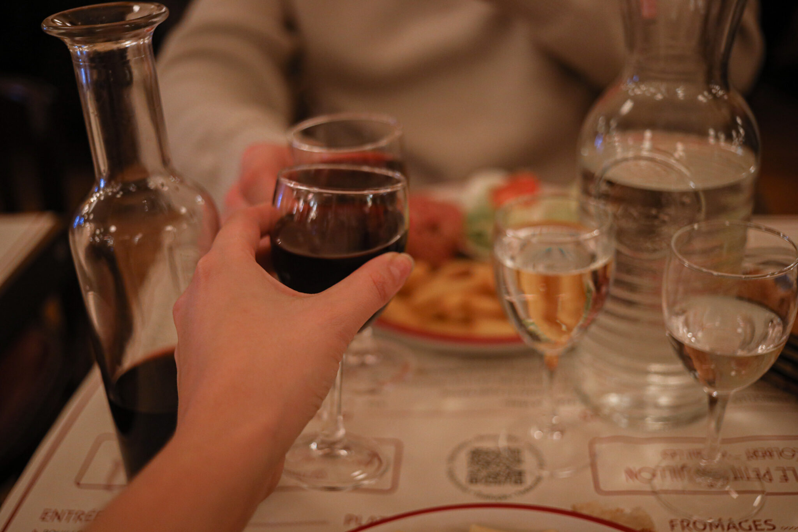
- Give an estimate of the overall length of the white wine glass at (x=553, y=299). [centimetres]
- 13.2 cm
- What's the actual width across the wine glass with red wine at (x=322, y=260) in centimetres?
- 5.5 cm
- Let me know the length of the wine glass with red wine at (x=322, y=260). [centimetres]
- 14.2 cm
